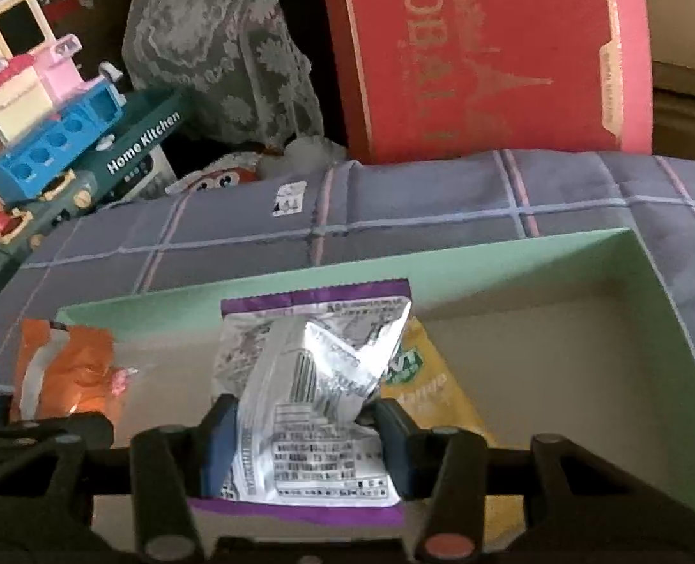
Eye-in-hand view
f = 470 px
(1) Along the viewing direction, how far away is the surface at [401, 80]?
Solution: The depth is 0.467 meters.
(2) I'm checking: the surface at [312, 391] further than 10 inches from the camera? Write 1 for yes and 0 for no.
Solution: 0
